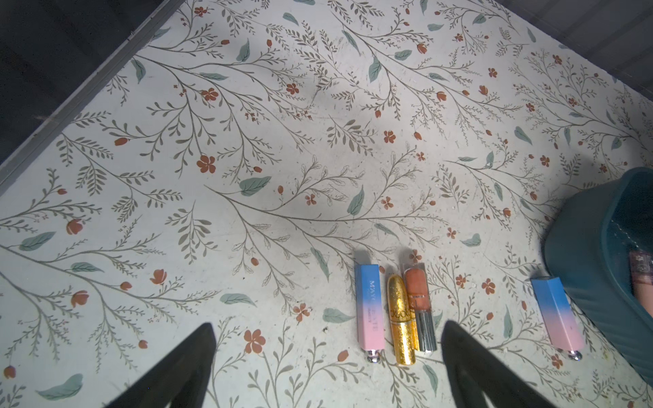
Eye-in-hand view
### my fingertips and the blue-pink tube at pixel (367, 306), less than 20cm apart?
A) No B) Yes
B

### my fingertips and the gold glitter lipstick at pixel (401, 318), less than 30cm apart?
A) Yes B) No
A

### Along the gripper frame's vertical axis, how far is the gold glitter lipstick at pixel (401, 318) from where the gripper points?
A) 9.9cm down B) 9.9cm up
A

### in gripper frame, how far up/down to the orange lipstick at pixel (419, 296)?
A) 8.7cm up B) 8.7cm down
B

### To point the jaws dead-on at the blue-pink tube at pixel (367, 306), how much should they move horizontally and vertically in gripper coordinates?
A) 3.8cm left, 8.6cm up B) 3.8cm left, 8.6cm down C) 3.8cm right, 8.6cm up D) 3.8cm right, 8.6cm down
D

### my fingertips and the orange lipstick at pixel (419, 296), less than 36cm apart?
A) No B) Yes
B

